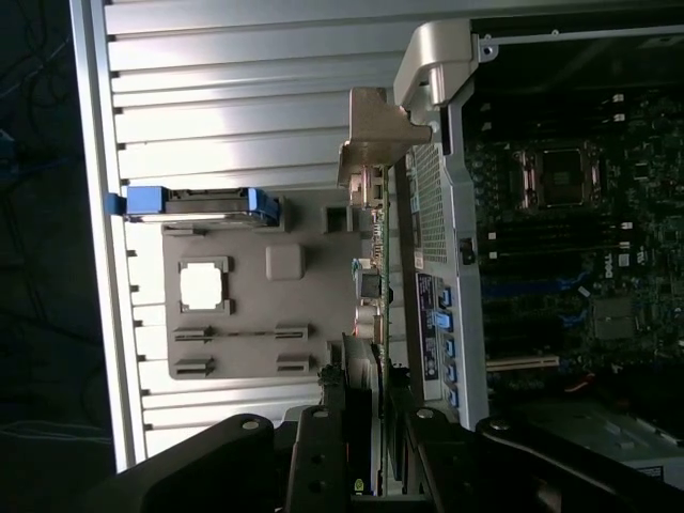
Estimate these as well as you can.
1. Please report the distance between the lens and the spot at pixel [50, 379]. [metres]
approx. 1.315 m
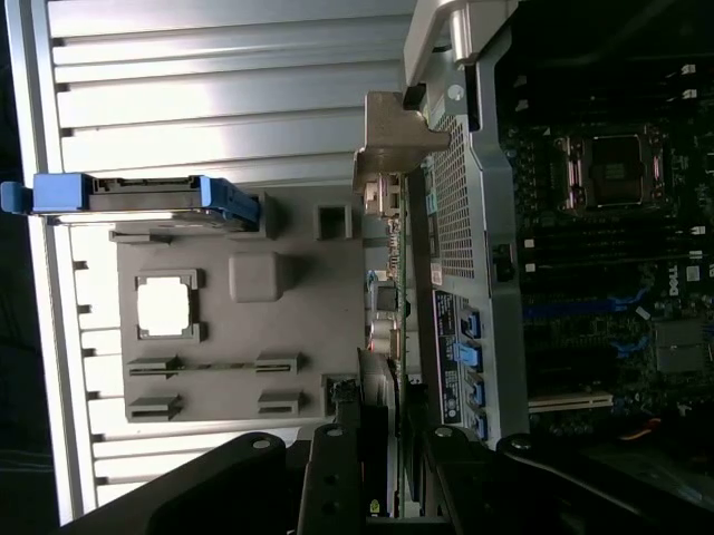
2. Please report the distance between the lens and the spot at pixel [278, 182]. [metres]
approx. 0.395 m
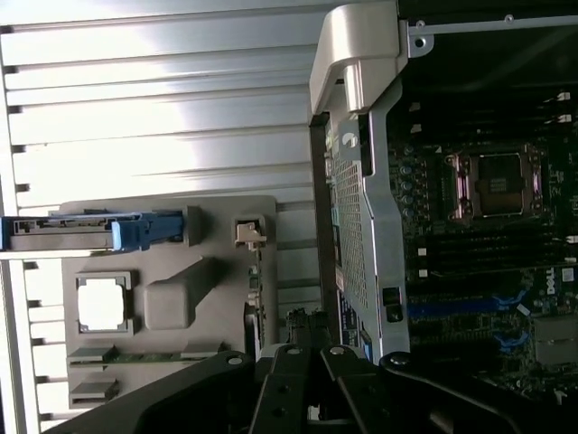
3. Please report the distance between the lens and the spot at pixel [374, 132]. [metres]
approx. 0.211 m
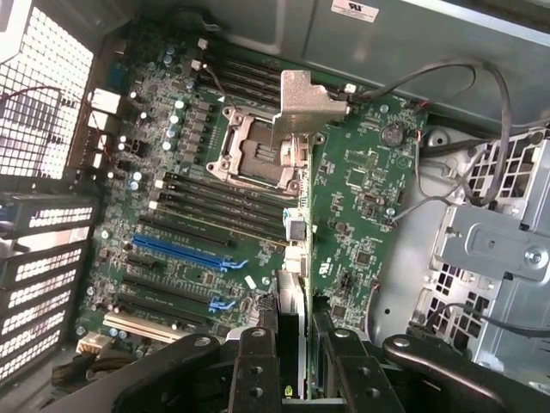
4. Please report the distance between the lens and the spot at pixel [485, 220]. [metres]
approx. 0.256 m
